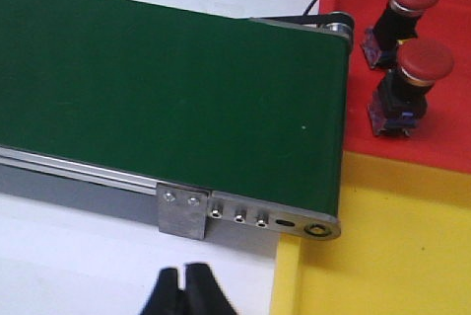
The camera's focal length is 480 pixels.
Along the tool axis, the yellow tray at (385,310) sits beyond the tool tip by 17.6 centimeters.
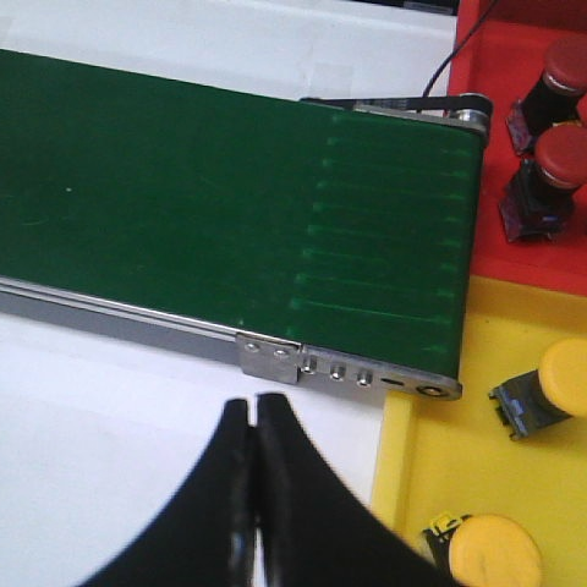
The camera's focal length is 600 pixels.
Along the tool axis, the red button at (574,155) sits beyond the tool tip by 23.5 centimeters.
